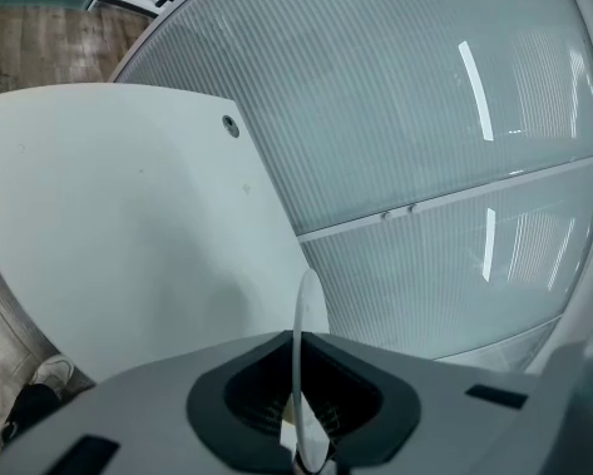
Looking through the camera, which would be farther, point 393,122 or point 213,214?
point 393,122

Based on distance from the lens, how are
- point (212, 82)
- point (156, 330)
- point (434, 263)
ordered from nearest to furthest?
point (156, 330), point (212, 82), point (434, 263)

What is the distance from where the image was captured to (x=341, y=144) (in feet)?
1.893

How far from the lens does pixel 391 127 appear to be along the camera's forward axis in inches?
20.28

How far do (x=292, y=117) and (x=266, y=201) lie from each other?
30.2cm

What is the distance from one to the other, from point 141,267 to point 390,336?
117.5cm

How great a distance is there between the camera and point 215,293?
28.9 cm

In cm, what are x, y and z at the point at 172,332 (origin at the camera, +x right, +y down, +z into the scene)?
(-16.1, 12.2, 20.3)

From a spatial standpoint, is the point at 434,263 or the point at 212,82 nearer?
the point at 212,82

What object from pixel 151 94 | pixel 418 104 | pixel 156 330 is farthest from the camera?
pixel 418 104

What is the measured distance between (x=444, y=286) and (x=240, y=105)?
44.29 inches

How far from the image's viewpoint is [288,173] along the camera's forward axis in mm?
657

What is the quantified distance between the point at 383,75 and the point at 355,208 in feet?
1.470

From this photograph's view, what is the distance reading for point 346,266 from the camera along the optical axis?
78.7 cm

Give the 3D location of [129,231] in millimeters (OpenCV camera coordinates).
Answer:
(-202, -9, 187)

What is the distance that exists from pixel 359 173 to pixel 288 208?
286 millimetres

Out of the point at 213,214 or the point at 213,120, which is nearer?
the point at 213,214

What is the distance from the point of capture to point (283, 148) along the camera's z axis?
0.618 m

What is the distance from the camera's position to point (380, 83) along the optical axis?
45.6 cm

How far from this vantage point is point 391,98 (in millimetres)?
471

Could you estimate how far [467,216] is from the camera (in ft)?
1.892

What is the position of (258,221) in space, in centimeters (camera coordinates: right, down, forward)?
(-9.5, -4.1, 47.0)

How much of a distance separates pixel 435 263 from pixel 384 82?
0.711 meters
